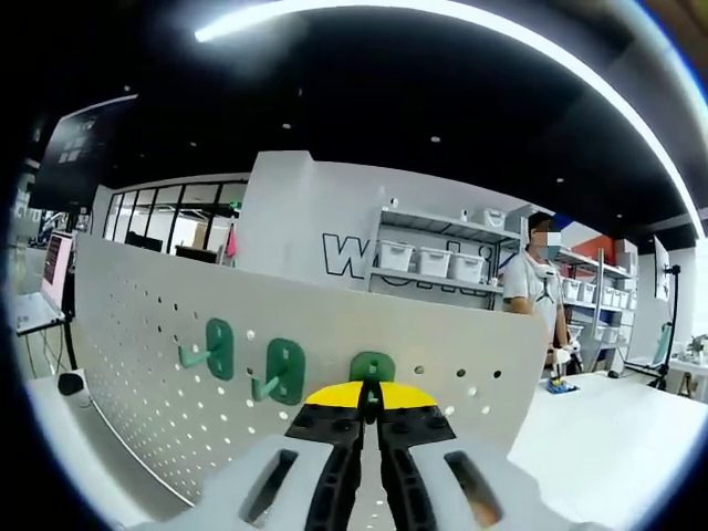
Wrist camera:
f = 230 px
depth margin pixel (405,178) over pixel (534,344): 2.4 m
farther target (pixel (322,174), pixel (291,450)): pixel (322,174)
viewer distance to pixel (418,241): 2.4 m
depth reading for pixel (422,197): 2.5 m
est. distance pixel (418,241) to pixel (322,174): 1.4 m
